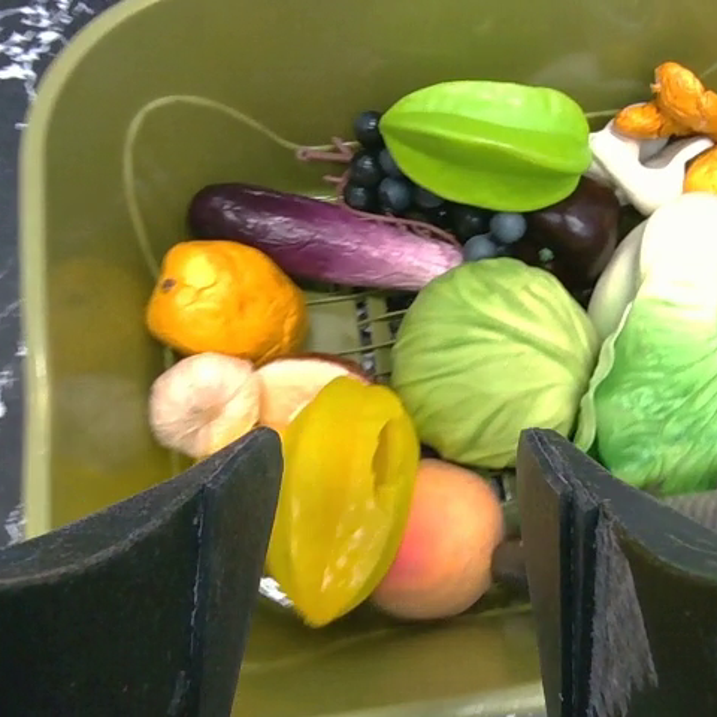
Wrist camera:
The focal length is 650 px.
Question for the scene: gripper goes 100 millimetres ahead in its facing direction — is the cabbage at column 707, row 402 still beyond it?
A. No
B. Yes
A
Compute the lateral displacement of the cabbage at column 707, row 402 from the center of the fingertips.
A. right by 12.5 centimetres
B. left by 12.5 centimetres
A
